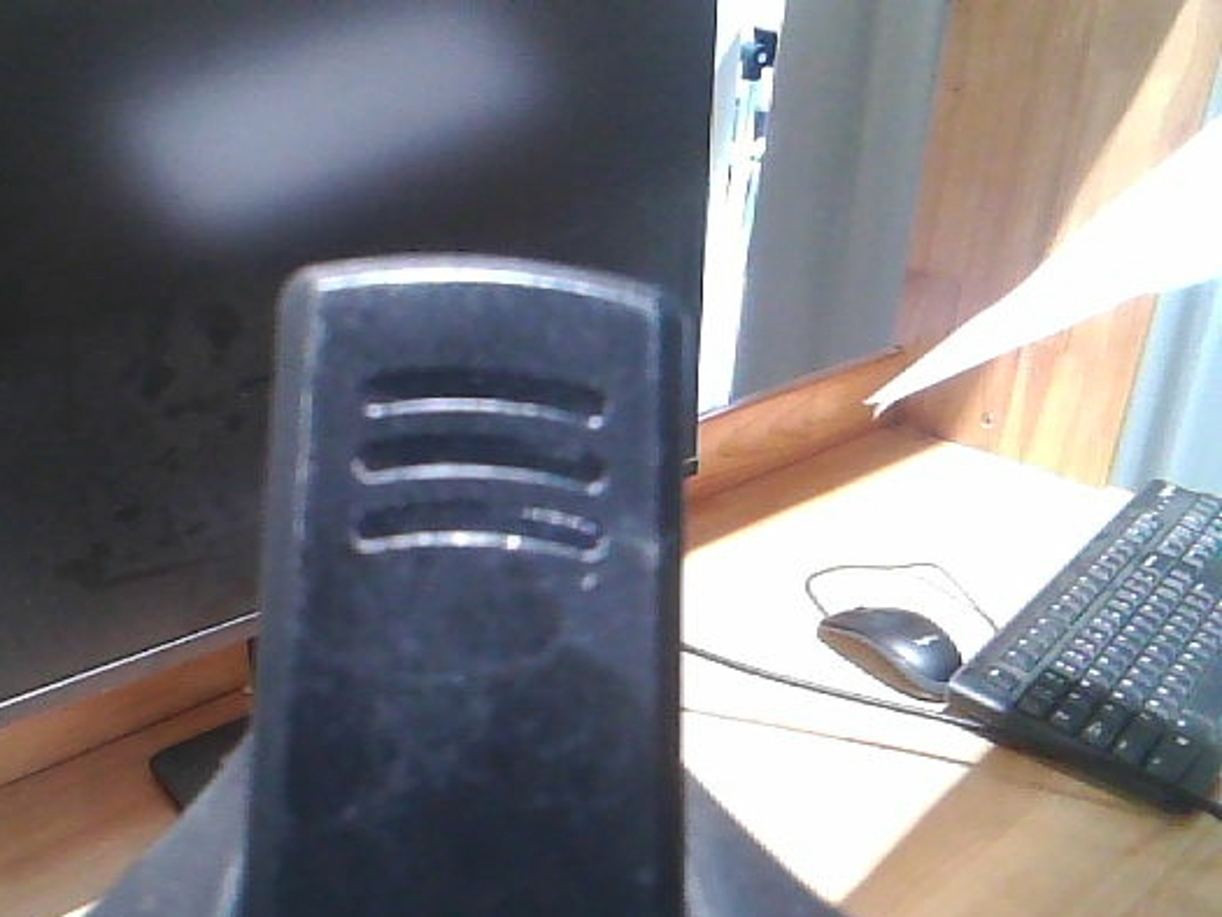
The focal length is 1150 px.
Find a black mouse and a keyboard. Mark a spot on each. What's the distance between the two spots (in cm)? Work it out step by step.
Black mouse: pixel (890, 645), depth: about 80.4 cm
Keyboard: pixel (1111, 655), depth: about 77.2 cm
Gap in the image plane: about 13.4 cm
Depth gap = 80.4 - 77.2 = 3.2 cm
Straight-line distance = sqrt(gap in the image plane^2 + depth gap^2) = sqrt(13.4^2 + 3.2^2) = 13.8 cm
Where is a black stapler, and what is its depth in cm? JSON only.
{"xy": [478, 585], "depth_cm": 8.0}
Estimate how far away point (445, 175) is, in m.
0.57
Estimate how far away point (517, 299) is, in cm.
8.4
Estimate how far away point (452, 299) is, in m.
0.08
